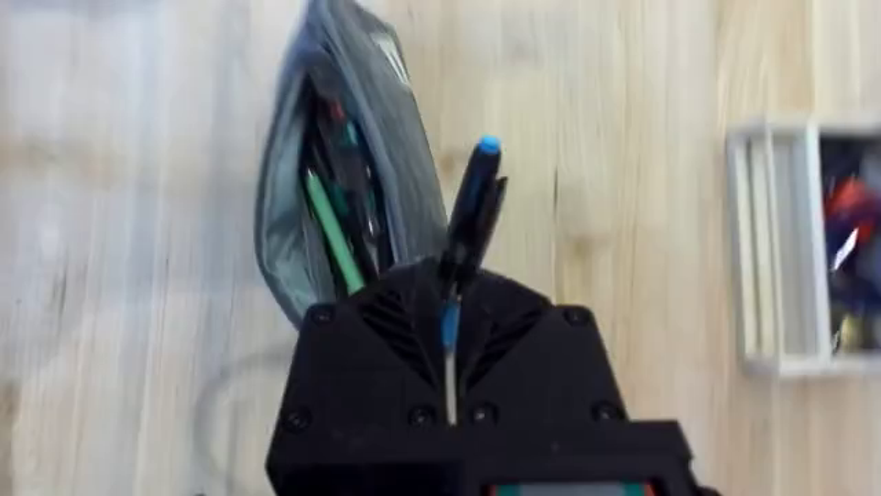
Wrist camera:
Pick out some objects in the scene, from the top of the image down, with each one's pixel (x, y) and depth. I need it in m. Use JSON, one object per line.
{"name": "gray pencil case", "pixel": [342, 53], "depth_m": 0.272}
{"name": "white box", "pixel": [775, 196], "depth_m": 0.387}
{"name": "green pen", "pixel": [320, 200], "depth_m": 0.322}

